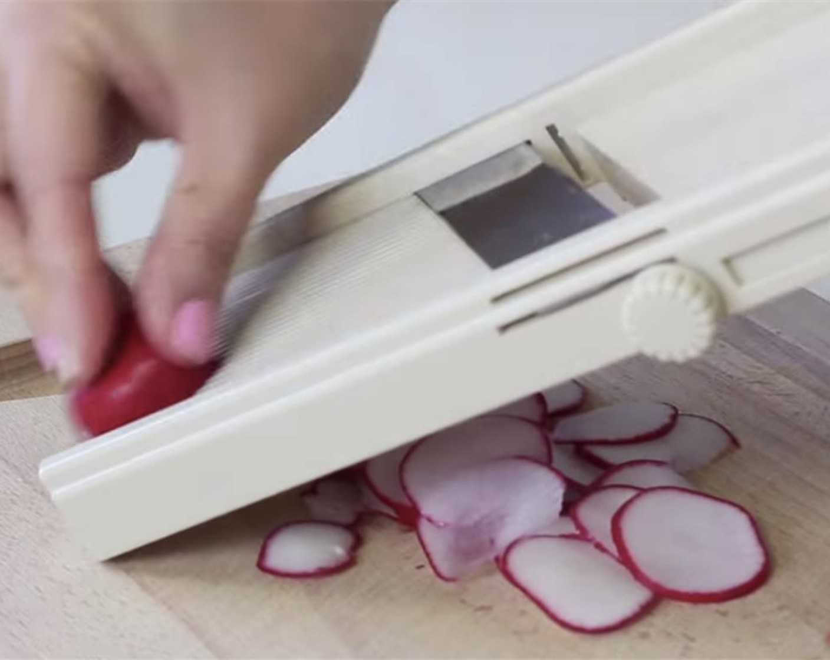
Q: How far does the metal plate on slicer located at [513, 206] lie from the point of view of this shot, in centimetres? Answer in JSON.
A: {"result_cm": 60.0}
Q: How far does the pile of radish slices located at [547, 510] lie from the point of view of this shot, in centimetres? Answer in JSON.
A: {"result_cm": 59.9}
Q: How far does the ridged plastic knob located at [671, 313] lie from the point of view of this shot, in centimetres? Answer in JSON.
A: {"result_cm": 53.7}
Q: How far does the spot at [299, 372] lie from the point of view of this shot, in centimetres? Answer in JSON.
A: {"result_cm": 56.2}
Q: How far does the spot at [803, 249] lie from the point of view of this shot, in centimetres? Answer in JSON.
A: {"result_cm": 53.6}
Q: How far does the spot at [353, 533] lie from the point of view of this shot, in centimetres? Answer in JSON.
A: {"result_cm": 61.1}
